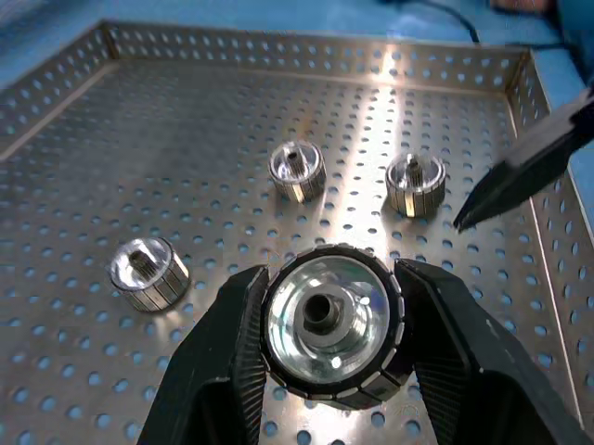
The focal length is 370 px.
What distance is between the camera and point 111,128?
0.318m

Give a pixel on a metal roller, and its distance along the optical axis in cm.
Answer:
(329,320), 8.3 cm

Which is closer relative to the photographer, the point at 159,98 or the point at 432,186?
the point at 432,186

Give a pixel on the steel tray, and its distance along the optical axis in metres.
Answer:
[168,149], 0.297 metres

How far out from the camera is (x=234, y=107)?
327mm

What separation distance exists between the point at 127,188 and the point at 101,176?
0.029m

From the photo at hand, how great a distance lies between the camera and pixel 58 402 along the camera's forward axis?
18.0 centimetres

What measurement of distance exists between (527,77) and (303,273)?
284 mm

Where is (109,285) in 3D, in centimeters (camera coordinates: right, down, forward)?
(-11.5, 3.6, 22.0)

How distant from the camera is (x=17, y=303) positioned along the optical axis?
21.4 centimetres

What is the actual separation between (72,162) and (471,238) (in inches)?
11.99

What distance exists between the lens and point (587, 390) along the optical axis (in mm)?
160

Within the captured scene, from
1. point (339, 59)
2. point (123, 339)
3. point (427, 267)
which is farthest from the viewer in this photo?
point (339, 59)

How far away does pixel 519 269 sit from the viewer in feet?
0.677

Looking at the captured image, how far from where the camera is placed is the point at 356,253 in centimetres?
9.4

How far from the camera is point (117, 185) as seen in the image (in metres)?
0.274

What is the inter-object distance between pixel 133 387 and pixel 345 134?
22.6 cm

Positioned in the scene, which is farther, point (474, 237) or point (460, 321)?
point (474, 237)

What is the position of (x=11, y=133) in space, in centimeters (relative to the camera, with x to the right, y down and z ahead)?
(-24.3, -7.9, 30.3)
